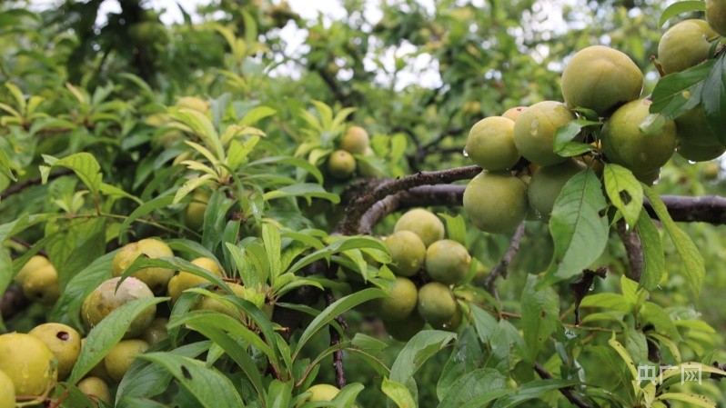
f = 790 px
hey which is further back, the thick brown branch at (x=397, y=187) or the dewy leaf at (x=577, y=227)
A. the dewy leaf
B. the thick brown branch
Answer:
B. the thick brown branch
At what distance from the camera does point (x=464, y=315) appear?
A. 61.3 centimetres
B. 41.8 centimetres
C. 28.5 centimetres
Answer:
A. 61.3 centimetres
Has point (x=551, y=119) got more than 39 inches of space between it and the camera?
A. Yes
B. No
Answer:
B. No
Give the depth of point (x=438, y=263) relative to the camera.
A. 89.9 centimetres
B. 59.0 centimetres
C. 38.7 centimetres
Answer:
B. 59.0 centimetres
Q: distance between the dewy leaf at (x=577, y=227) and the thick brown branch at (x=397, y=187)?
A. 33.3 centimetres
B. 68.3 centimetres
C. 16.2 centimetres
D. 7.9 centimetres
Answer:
C. 16.2 centimetres
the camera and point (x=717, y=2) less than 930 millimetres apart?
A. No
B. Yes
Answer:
B. Yes
